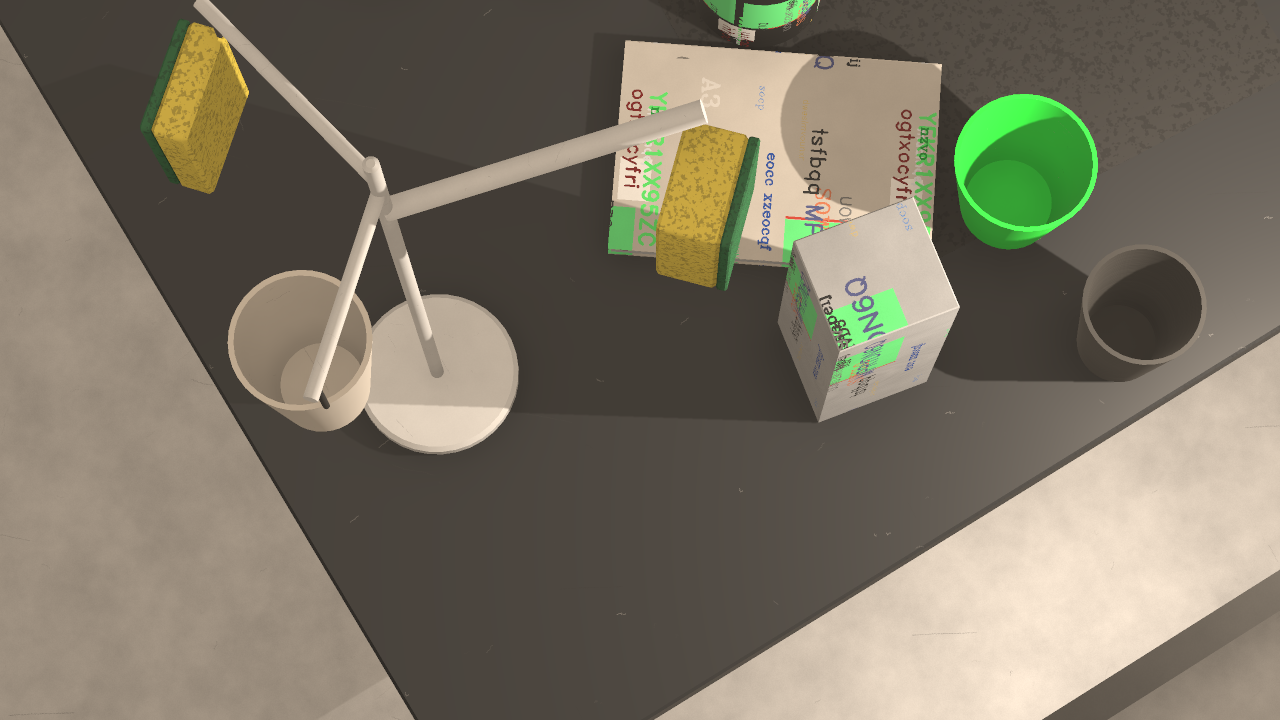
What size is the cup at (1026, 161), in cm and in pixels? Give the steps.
Physical size ≈ 9.4 cm
Endpoints: (960, 206), (1083, 124)
Size in pixels = sqrt((1083 - 960)^2 + (206 - 124)^2) = 148 px
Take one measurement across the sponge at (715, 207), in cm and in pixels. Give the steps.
Physical size ≈ 4.3 cm
Endpoints: (665, 194), (746, 216)
Size in pixels = sqrt((746 - 665)^2 + (216 - 194)^2) = 84 px
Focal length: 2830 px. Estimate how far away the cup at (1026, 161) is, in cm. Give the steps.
Distance from the camera = focal length * physical size / size in pixels = 2830 * 9.4 / 148 = 179.7 cm
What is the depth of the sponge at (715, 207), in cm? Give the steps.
Distance from the camera = focal length * physical size / size in pixels = 2830 * 4.3 / 84 = 144.9 cm
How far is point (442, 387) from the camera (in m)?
1.827
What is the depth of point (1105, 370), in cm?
180.7
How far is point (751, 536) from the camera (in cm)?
181.9
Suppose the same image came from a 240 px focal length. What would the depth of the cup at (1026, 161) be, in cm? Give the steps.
Distance from the camera = focal length * physical size / size in pixels = 240 * 9.4 / 148 = 15.2 cm
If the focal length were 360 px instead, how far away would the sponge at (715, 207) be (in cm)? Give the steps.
Distance from the camera = focal length * physical size / size in pixels = 360 * 4.3 / 84 = 18.4 cm
